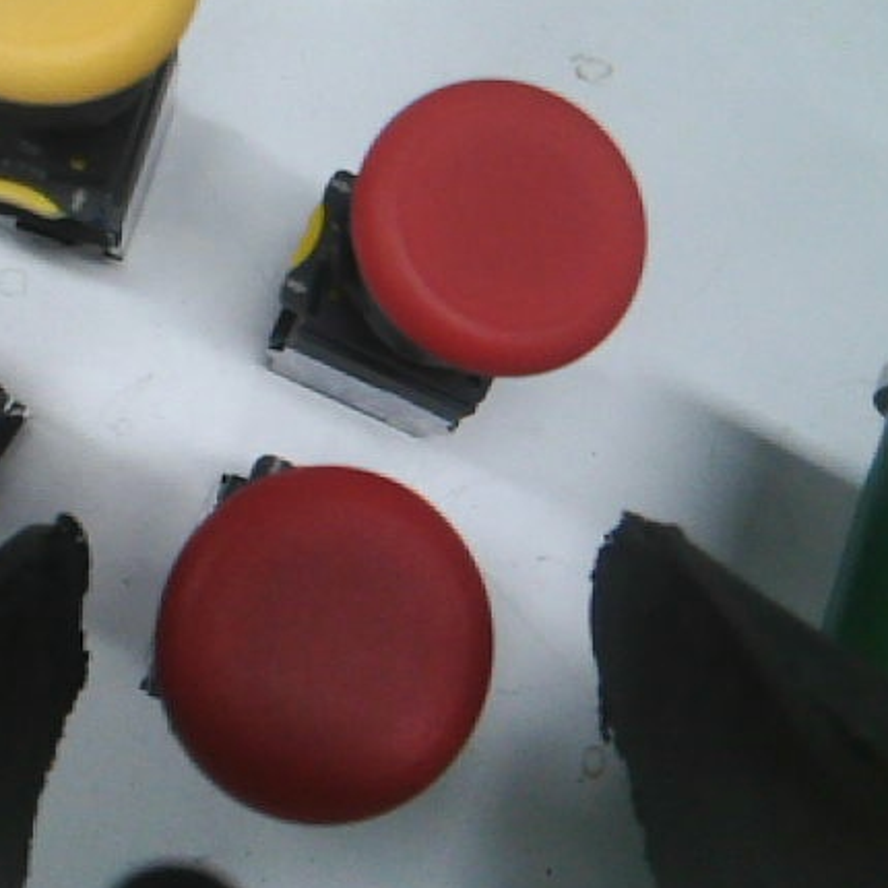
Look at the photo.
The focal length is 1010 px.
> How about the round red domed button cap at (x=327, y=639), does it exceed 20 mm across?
yes
